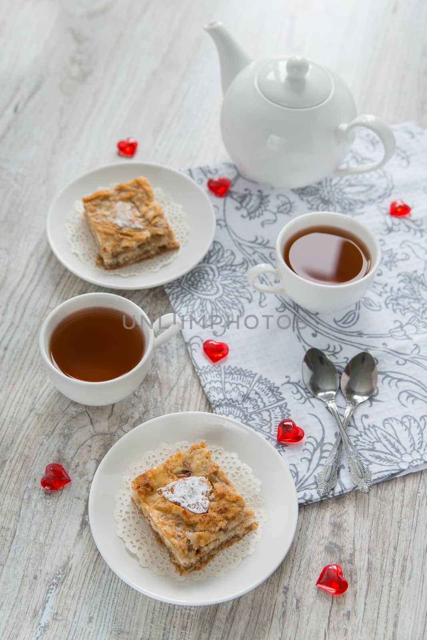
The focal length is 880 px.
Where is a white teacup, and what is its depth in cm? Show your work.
Pixel: (114, 384)
Endpoints: (49, 377), (174, 315)
Size in the image = sqrt((174 - 49)^2 + (377 - 315)^2) = 140 px
True size: about 12.1 cm
Depth = focal length * true size / size in the image = 880 * 12.1 / 140 = 76.1 cm
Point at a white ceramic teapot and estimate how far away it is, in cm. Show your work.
Pixel: (288, 118)
Endpoints: (205, 28), (372, 170)
Size in the image = sqrt((372 - 205)^2 + (170 - 28)^2) = 219 px
True size: about 21.8 cm
Depth = focal length * true size / size in the image = 880 * 21.8 / 219 = 87.6 cm
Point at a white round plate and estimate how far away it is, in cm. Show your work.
Pixel: (192, 435)
Endpoints: (89, 500), (296, 513)
Size in the image = sqrt((296 - 89)^2 + (513 - 500)^2) = 207 px
True size: about 16.9 cm
Depth = focal length * true size / size in the image = 880 * 16.9 / 207 = 71.8 cm
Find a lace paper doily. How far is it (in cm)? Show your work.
Pixel: (145, 535)
Endpoints: (117, 529), (262, 501)
Size in the image = sqrt((262 - 117)^2 + (529 - 501)^2) = 148 px
True size: about 12.0 cm
Depth = focal length * true size / size in the image = 880 * 12.0 / 148 = 71.4 cm
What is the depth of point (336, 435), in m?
0.775
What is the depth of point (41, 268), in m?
0.879
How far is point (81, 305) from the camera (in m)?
0.780
